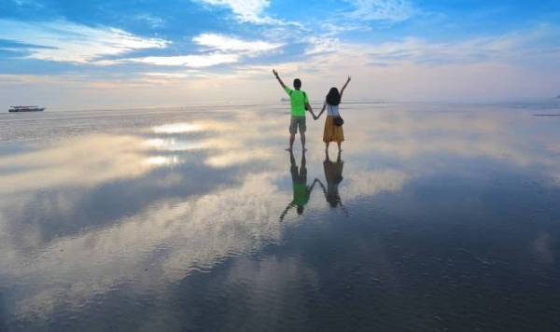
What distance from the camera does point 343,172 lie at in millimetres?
8859

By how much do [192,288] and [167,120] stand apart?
27785 millimetres

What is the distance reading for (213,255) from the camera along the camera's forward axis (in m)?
4.23

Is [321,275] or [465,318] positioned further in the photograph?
[321,275]

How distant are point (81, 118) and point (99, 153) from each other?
88.4 ft

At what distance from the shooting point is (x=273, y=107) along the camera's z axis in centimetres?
5388

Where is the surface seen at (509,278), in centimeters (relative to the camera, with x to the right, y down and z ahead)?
(237, 117, 351)

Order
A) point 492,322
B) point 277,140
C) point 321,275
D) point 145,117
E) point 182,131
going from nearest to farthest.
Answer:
point 492,322, point 321,275, point 277,140, point 182,131, point 145,117

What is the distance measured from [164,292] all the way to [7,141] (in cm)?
1853

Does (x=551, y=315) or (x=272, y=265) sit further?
(x=272, y=265)

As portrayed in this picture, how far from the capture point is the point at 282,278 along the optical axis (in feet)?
12.0

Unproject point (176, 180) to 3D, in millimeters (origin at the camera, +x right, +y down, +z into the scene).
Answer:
(-2531, 355, 8312)

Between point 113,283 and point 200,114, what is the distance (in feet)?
122

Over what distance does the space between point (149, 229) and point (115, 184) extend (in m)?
3.50

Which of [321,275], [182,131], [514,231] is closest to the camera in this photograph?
[321,275]

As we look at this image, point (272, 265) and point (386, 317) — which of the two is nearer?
point (386, 317)

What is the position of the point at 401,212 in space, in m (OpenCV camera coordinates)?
(2.04, 0.77, 5.66)

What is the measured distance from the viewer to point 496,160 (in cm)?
976

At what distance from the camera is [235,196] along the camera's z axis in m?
6.87

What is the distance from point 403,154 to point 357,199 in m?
5.36

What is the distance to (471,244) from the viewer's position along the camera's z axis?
434 cm

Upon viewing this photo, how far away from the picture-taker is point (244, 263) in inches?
158

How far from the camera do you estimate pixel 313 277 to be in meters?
3.64
